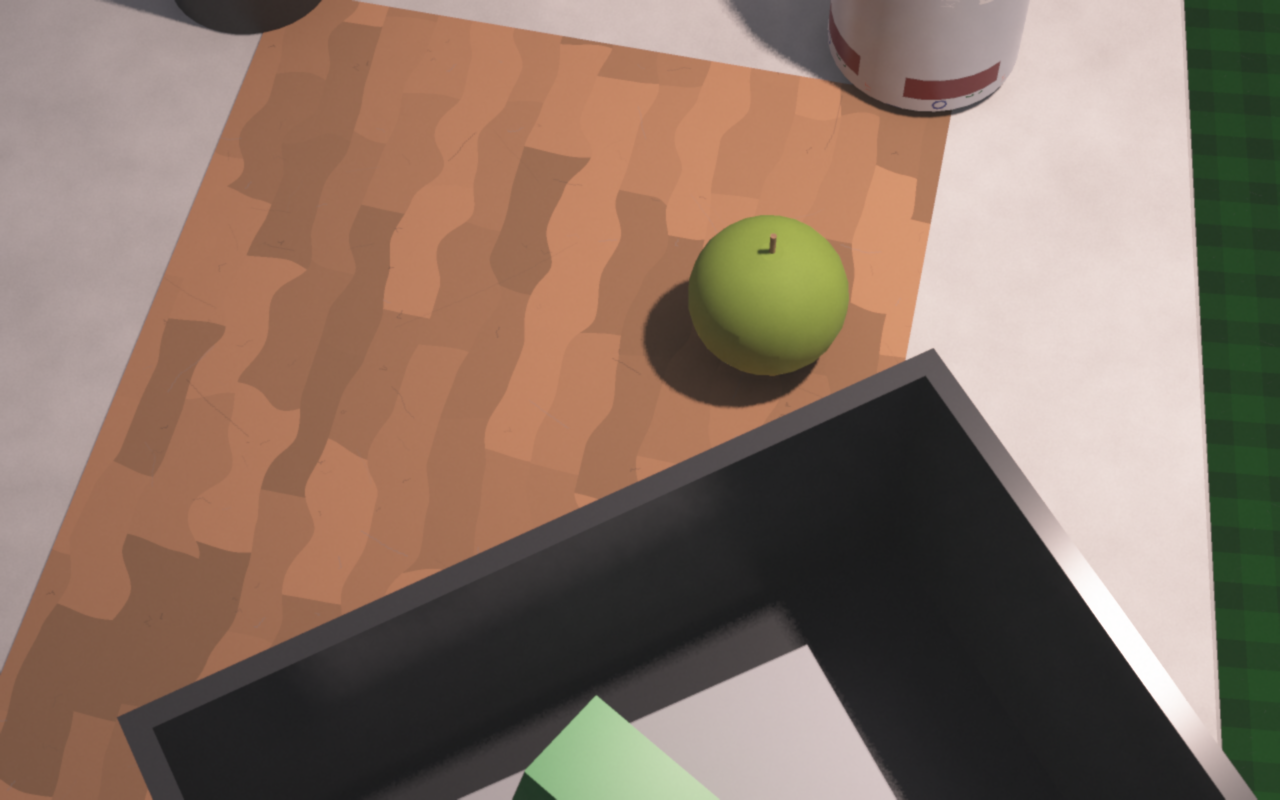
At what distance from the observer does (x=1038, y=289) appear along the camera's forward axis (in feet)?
3.08

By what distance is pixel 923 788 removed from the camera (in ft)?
2.67

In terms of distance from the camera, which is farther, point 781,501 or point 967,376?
point 967,376

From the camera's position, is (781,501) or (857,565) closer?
(781,501)

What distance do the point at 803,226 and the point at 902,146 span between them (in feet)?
0.36

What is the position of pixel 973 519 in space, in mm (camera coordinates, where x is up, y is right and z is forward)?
(-42, 117, 784)

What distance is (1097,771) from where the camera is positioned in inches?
30.45

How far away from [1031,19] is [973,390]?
205 mm

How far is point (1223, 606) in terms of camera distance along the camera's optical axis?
1.70 m

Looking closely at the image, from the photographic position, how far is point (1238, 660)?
167.5 cm

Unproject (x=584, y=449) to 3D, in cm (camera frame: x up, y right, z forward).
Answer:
(-2.0, -2.2, 89.4)

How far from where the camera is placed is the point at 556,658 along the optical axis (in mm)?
804

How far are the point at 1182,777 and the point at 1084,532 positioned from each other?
0.18m

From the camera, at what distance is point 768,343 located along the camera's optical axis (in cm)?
87.4

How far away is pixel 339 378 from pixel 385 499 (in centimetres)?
6.1

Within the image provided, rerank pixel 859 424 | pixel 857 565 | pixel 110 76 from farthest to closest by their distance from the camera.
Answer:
pixel 110 76 > pixel 857 565 > pixel 859 424

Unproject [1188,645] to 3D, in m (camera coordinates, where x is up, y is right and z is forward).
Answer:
(-0.093, 0.208, 0.850)

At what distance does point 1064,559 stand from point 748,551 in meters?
0.13

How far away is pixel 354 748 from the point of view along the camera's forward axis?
30.76 inches

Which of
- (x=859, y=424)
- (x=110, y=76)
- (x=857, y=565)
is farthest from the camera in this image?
(x=110, y=76)

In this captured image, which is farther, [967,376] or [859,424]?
[967,376]

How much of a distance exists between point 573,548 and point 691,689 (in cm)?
11.6

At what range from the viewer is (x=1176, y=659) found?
33.34 inches
